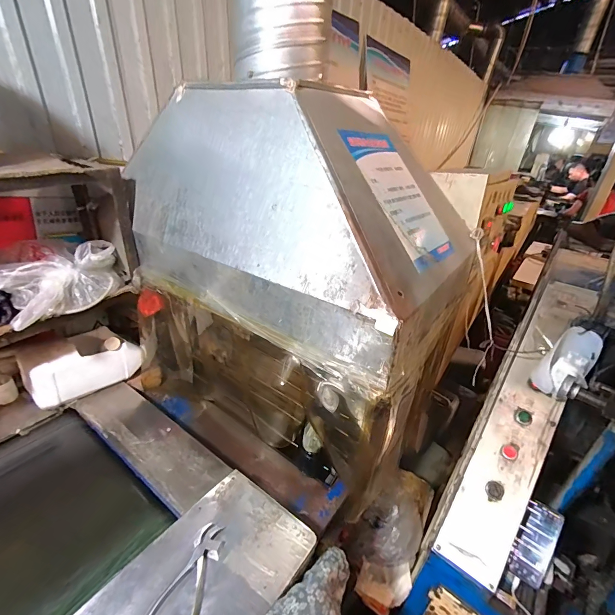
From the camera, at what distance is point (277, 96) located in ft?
1.877

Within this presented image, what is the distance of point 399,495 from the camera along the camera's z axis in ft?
3.582

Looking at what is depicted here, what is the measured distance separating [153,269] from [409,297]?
25.73 inches

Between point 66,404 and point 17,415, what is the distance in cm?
10.4

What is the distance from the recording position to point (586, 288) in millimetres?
840

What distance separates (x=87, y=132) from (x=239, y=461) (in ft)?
3.176

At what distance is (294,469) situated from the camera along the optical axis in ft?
2.654

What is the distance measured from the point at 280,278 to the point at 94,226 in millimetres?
653

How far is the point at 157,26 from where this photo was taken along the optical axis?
3.164 ft

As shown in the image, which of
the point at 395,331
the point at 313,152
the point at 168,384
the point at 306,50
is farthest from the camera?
the point at 168,384

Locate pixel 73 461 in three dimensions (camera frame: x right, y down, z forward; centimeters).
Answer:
(-52.2, 34.4, 73.3)

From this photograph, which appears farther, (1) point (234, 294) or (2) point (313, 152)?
(1) point (234, 294)

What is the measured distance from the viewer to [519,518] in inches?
27.06

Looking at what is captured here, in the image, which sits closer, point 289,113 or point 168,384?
point 289,113

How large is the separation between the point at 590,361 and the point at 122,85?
1373 mm

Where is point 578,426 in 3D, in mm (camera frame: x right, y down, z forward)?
(694, 303, 839)

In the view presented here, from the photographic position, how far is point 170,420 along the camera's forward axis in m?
0.979

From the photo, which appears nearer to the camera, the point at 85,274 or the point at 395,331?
the point at 395,331

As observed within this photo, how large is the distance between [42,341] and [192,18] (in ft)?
3.526

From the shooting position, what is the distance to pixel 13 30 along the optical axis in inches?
29.31

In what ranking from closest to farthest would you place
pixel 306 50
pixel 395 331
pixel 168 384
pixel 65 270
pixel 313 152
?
pixel 395 331, pixel 313 152, pixel 306 50, pixel 65 270, pixel 168 384

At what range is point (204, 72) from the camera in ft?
3.623

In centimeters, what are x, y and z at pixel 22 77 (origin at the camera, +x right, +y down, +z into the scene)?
(-66.7, -53.8, 76.9)
